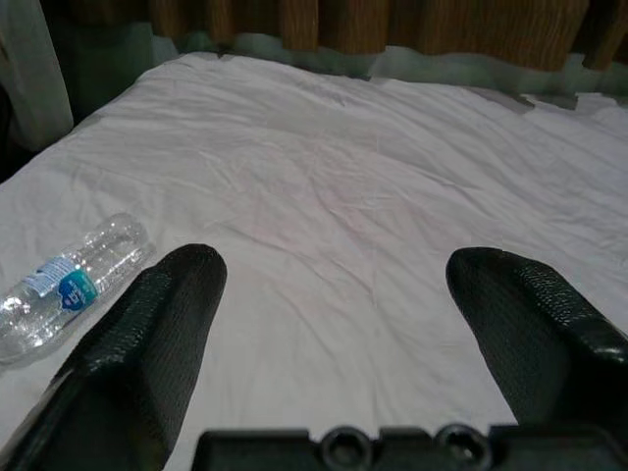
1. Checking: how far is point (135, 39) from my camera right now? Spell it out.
Nine hundred ninety-three millimetres.
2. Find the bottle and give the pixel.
(64, 286)
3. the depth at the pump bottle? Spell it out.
Not in view.
